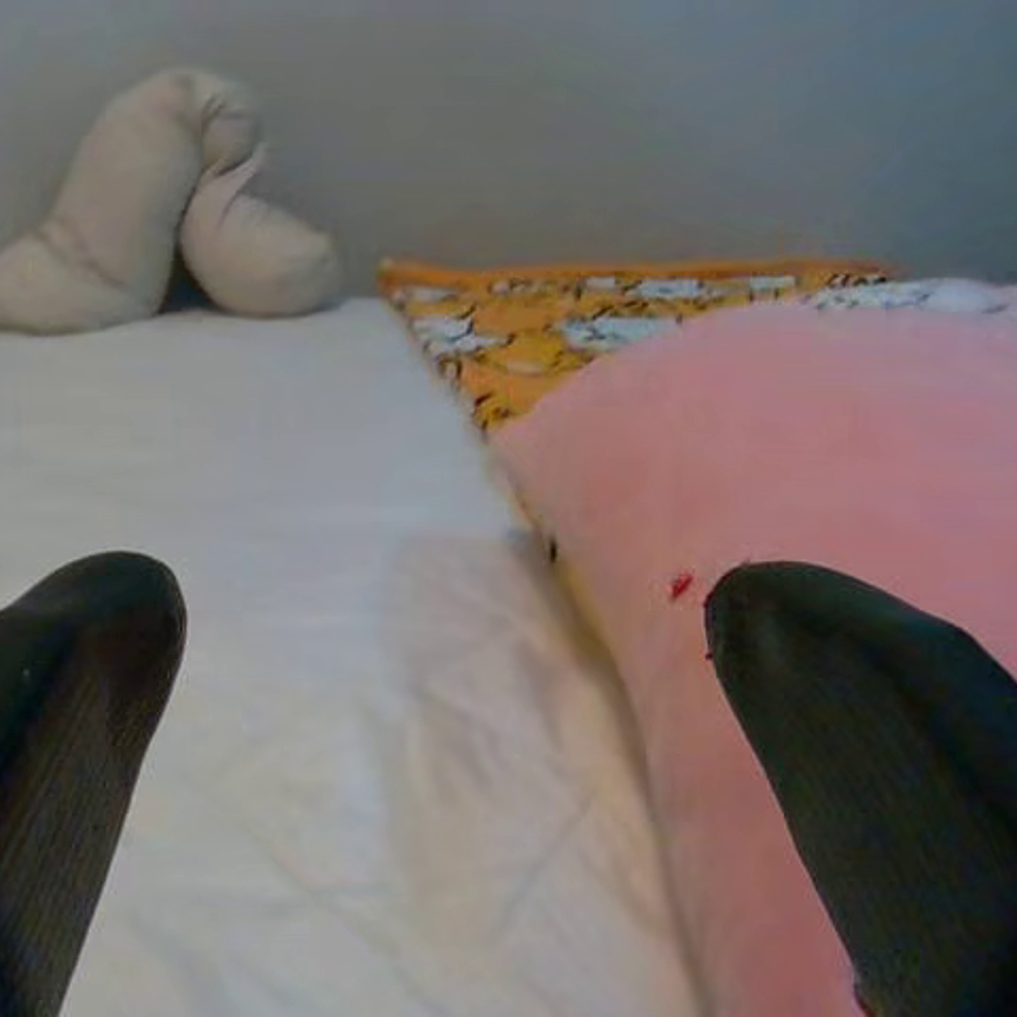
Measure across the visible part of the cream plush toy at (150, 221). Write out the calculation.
True span: about 27.2 cm
Edge pixels: (140, 86), (157, 310)
Span in the image = sqrt((157 - 140)^2 + (310 - 86)^2) = 225 px
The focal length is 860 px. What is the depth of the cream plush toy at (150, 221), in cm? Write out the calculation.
Distance = focal length * true span / span in the image = 860 * 27.2 / 225 = 104.0 cm
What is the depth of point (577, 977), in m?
0.254
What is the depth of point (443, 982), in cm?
25.5
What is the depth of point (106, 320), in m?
1.079
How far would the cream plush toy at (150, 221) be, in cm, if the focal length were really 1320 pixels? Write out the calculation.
Distance = focal length * true span / span in the image = 1320 * 27.2 / 225 = 159.6 cm
